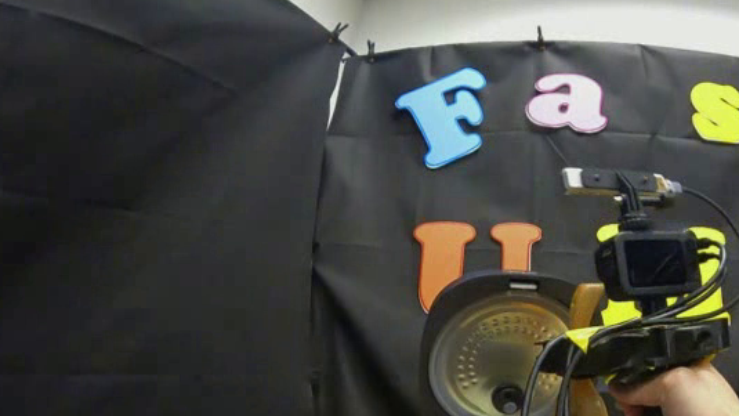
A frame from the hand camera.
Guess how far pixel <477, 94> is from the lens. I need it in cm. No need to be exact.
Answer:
120 cm
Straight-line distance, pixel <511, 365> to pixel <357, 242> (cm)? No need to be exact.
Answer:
70 cm
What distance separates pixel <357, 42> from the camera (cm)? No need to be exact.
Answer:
142 cm
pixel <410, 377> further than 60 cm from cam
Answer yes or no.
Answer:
Yes
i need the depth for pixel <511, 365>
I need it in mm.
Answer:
454 mm
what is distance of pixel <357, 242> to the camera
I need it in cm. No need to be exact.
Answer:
112 cm
